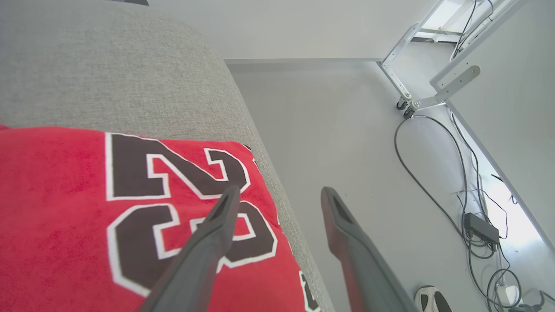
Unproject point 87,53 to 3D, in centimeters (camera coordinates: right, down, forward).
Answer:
(-19.4, -10.5, 21.0)

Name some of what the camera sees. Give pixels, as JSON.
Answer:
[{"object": "shoe", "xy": [431, 298]}, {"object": "power brick", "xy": [479, 227]}, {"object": "garment", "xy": [65, 208]}]

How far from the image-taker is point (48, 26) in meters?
0.20

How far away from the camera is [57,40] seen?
203mm

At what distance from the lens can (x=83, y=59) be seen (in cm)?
20.6

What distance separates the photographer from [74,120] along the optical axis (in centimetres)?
17.5

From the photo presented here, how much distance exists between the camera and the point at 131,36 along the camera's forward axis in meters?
0.23

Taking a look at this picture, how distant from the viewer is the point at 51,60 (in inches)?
7.52

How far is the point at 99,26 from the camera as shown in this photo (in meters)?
0.22

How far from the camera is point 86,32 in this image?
0.22 meters
